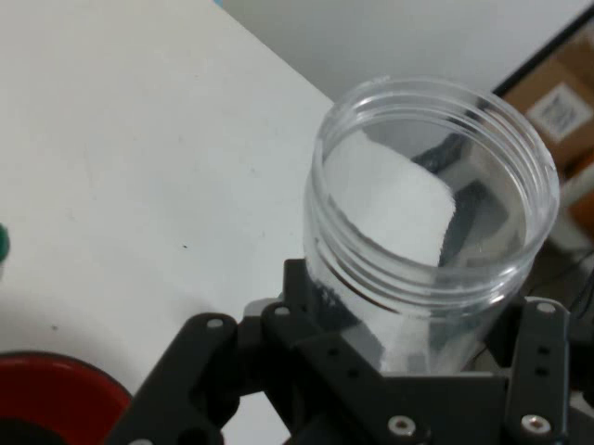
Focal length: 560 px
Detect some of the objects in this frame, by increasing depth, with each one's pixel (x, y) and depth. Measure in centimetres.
- green object: [4, 236]; 32.6 cm
- red bowl: [73, 400]; 35.8 cm
- cardboard box: [557, 96]; 119.3 cm

